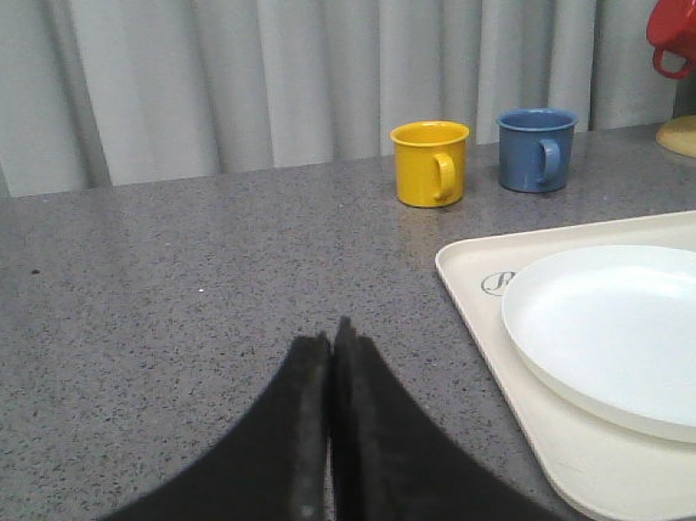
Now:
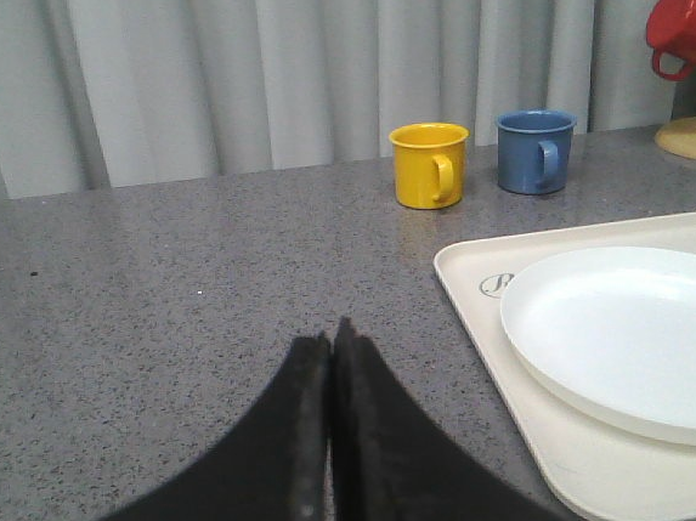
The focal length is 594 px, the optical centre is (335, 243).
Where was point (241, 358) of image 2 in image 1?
[242, 356]
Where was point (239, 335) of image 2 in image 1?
[241, 333]
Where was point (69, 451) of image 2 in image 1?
[71, 448]
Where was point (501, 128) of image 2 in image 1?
[502, 126]
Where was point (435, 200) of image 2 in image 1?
[436, 199]
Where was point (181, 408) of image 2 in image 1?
[183, 406]
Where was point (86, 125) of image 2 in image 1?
[87, 124]
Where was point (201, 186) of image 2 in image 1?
[202, 184]
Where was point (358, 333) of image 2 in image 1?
[359, 332]
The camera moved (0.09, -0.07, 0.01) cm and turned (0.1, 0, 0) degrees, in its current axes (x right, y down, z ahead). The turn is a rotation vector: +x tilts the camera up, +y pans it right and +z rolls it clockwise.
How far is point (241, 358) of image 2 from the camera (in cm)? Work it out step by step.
Match in image 1: (242, 356)
Lens distortion: small
With the camera's turn undone = (242, 356) rotated by (-0.1, 0, 0) degrees = (242, 357)
Shift in x = 242 - 241 = 1 px, too small to triangulate
Depth by eye ≈ 39.2 cm
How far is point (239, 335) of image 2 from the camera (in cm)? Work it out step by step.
Match in image 1: (241, 333)
Lens distortion: small
With the camera's turn undone = (241, 333) rotated by (-0.1, 0, 0) degrees = (241, 334)
Shift in x = 241 - 239 = 2 px, too small to triangulate
Depth by eye ≈ 41.7 cm
